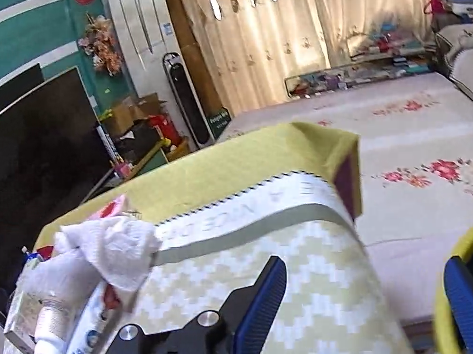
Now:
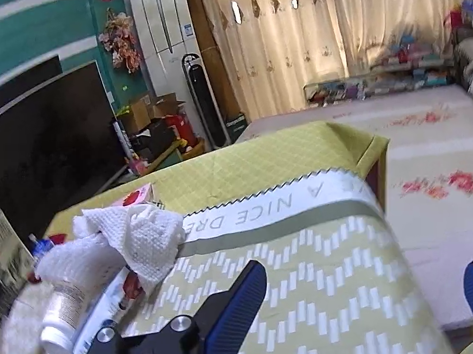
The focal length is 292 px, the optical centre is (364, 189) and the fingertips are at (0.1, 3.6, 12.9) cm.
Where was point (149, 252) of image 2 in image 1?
[124, 263]
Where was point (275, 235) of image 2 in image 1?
[238, 242]
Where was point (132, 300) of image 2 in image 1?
[112, 310]
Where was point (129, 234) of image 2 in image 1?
[103, 248]
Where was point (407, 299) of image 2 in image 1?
[359, 305]
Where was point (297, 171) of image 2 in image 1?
[261, 175]
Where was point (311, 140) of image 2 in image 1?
[276, 142]
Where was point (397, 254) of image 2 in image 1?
[356, 257]
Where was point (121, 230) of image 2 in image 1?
[96, 245]
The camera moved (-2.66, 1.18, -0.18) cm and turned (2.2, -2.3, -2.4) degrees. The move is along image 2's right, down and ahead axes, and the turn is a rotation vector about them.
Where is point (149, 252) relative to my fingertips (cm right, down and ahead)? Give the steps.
In image 1: (124, 263)
Lens distortion: too large to triangulate
Estimated depth ≈ 20.7 cm
Right of the camera ≈ -19.5 cm
Down from the camera ≈ 5.7 cm
Offset = (right, down, depth) - fingertips = (-19.5, 5.7, 20.7) - (0.1, 3.6, 12.9) = (-19.6, 2.1, 7.8) cm
Would closing now pinch that exact spot? no
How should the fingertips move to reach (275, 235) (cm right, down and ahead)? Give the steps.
In image 1: (238, 242)
Lens distortion: too large to triangulate
Estimated depth ≈ 24.6 cm
Right of the camera ≈ -7.8 cm
Down from the camera ≈ 4.1 cm
Offset = (right, down, depth) - fingertips = (-7.8, 4.1, 24.6) - (0.1, 3.6, 12.9) = (-7.9, 0.5, 11.7) cm
Would closing now pinch that exact spot? no
